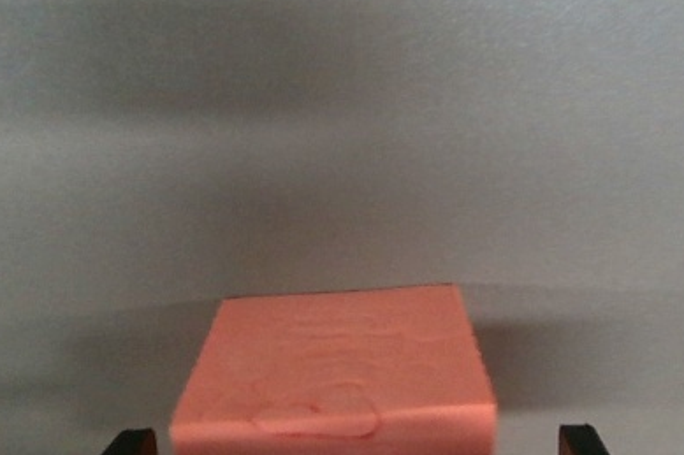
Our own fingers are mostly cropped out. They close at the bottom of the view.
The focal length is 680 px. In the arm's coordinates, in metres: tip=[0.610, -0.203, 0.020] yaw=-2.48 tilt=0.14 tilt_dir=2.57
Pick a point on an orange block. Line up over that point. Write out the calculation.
Orange block: pixel (333, 429)
Spot straight below the gripper: (360, 438)
Error right in the picture ≈ -0.004 m
Error up in the picture ≈ 0.024 m
Picture right, in the arm's axes = (cos(yaw), sin(yaw)) = (cos(-2.48), sin(-2.48)) = (-0.789, -0.614)
Picture up, in the arm's axes = (-sin(yaw), cos(yaw)) = (0.614, -0.789)
Move = error right × picture right + error up × picture up = -0.004 × (-0.789, -0.614) + 0.024 × (0.614, -0.789) = (0.018, -0.016) m
Goal = tip + move = (0.610, -0.203) + (0.018, -0.016) = (0.628, -0.219) m
Distance to move = √(0.018² + (-0.016)²) = 0.024 m
Lined up to begin with (within 0.02 m)? 0.024 ≥ 0.02, so no
